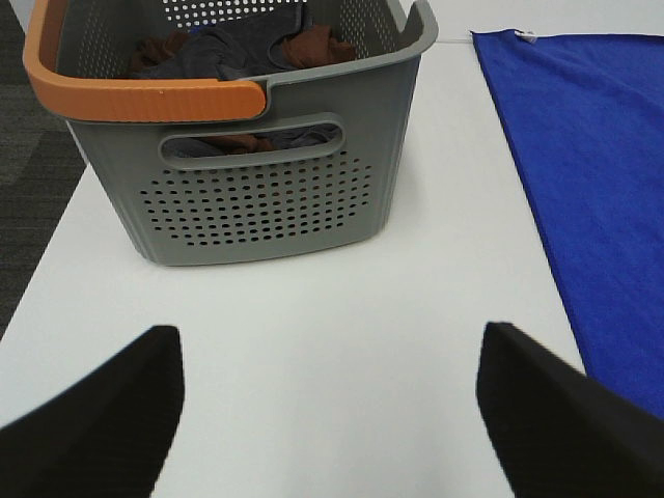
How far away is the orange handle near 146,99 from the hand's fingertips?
8.9 inches
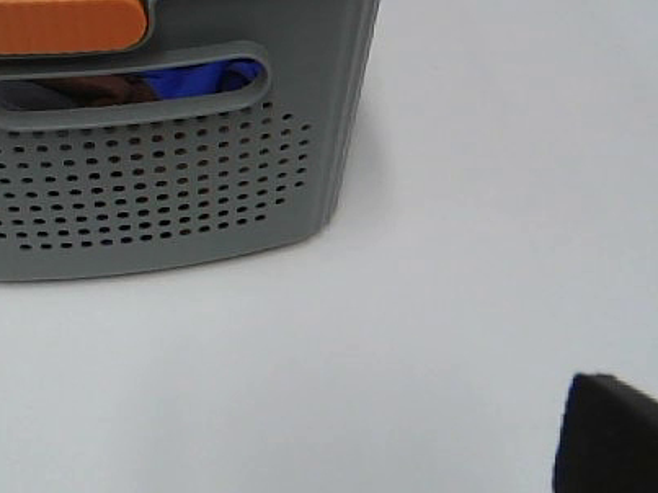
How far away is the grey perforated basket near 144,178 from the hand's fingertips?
10.6 inches
